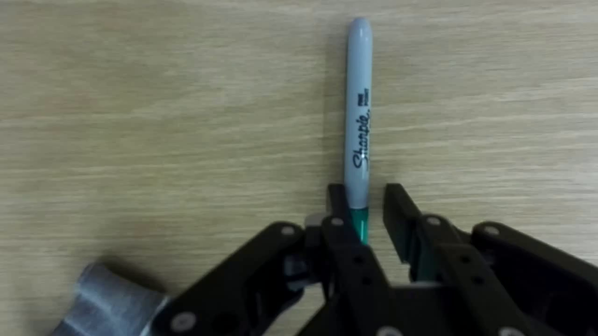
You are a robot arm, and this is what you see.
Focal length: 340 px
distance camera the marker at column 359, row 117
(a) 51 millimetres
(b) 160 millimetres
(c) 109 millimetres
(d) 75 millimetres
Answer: b
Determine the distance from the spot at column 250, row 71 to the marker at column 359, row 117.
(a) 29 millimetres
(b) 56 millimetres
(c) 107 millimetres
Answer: b
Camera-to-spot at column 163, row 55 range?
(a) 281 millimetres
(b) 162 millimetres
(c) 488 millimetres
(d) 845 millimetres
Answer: b
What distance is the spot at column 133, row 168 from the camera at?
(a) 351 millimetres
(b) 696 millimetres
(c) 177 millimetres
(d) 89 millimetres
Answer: c
